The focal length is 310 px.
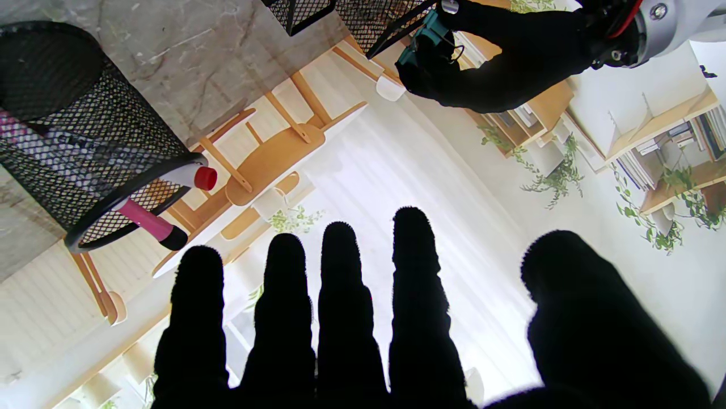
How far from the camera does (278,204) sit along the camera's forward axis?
467 mm

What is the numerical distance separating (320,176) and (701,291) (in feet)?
2.889

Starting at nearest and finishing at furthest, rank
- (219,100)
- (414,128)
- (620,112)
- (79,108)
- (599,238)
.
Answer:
1. (79,108)
2. (219,100)
3. (414,128)
4. (599,238)
5. (620,112)

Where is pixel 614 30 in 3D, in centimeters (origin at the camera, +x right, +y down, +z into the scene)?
(20.3, -13.9, 23.9)

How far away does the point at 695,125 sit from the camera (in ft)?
2.409

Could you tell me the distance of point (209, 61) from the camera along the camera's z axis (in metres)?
0.295

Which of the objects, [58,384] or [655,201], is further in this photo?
[655,201]

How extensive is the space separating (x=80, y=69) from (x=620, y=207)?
81.5 cm

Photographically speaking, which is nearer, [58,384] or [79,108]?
[79,108]

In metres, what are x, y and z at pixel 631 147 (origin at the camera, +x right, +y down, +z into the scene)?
(0.599, -0.130, 0.664)

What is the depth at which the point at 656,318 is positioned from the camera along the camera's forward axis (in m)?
0.600

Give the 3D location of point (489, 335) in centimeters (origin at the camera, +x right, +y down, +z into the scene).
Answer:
(20.7, 19.8, 47.7)

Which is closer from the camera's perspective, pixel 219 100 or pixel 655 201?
pixel 219 100

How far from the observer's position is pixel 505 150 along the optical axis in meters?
0.537

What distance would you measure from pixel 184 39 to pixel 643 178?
879 millimetres

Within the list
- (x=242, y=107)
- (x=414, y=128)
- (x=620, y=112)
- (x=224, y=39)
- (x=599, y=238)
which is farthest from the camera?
(x=620, y=112)

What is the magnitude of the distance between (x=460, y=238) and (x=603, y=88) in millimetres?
486

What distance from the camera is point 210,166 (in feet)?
1.551

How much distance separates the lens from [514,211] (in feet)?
1.715

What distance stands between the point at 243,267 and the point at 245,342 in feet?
0.354

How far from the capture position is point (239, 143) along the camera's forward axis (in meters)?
0.478

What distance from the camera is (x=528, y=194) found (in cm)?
53.4
